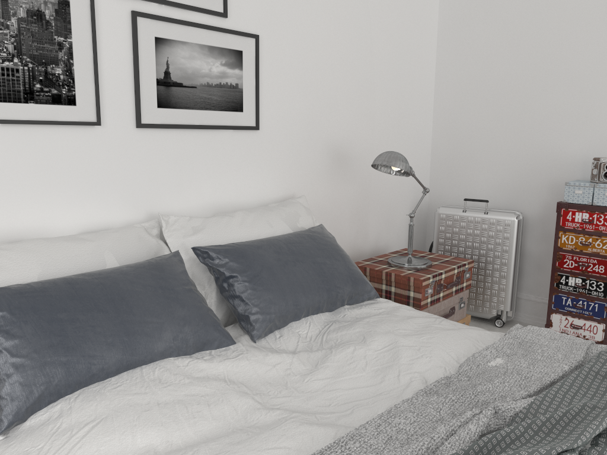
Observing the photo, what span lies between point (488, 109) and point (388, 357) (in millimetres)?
2594

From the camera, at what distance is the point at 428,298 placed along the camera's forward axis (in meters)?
3.00

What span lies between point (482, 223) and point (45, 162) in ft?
9.21

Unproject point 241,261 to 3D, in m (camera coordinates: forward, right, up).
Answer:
(2.18, -0.26, -0.14)

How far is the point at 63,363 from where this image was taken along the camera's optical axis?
1.50m

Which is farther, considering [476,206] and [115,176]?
[476,206]

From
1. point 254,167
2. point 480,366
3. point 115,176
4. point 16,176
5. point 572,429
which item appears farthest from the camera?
point 254,167

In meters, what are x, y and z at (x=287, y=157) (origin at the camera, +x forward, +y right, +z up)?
(3.02, -0.09, 0.40)

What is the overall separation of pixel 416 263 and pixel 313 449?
193 cm

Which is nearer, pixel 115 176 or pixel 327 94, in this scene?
pixel 115 176

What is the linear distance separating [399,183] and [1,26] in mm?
2753

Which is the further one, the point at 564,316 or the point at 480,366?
the point at 564,316

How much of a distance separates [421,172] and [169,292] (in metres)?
2.76

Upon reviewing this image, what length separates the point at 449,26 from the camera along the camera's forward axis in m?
3.98

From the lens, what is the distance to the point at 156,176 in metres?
2.41

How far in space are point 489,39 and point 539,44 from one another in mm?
353

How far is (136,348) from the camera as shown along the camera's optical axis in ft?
5.45

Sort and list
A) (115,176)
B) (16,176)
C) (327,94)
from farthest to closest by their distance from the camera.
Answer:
(327,94) → (115,176) → (16,176)

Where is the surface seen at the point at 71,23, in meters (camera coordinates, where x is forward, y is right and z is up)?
(2.04, -0.90, 0.79)

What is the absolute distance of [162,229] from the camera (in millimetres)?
2318

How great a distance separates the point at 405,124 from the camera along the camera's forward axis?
388 cm

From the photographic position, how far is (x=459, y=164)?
406 cm

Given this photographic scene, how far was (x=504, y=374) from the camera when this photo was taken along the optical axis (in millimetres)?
1741
